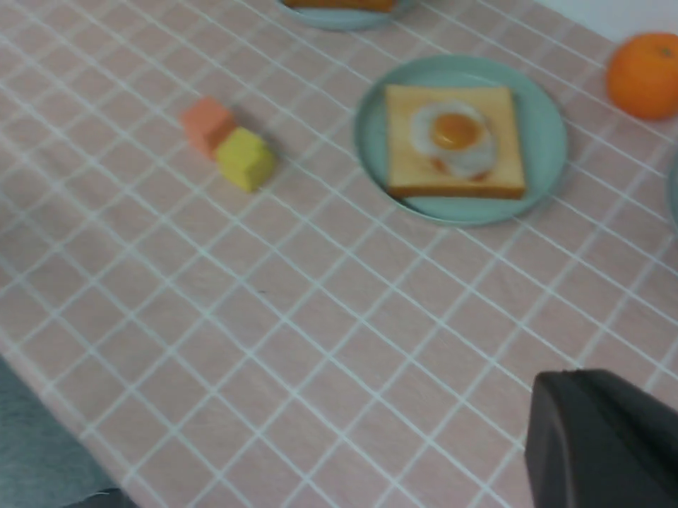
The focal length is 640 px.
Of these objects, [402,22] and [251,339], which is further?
[402,22]

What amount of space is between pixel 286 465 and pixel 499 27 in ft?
1.584

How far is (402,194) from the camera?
557 mm

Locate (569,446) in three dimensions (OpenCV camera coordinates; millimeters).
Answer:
(30, 25, 83)

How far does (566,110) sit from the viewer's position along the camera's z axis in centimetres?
61.7

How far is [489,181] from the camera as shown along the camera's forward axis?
1.798ft

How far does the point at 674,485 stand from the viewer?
0.238ft

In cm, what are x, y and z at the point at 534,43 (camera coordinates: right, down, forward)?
(19.7, -21.3, 65.9)

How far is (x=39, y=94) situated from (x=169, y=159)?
158mm

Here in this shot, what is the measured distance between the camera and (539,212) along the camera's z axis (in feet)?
1.846

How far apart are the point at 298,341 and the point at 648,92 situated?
37.8 centimetres

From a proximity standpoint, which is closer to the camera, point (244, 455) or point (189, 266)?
point (244, 455)

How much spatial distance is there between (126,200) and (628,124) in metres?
0.465

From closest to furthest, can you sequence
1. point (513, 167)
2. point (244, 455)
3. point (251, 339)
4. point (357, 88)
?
point (244, 455) → point (251, 339) → point (513, 167) → point (357, 88)

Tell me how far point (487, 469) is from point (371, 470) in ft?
0.270

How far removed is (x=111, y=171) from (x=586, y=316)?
1.402 feet

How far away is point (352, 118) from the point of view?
0.610 m

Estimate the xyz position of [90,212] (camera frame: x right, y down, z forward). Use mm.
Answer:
(-219, -36, 561)

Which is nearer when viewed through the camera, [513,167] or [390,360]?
[390,360]

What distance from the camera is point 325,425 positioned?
1.552 feet

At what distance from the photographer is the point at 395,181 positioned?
54.7 centimetres

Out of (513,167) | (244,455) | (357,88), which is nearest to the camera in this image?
(244,455)

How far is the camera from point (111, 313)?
0.516 m
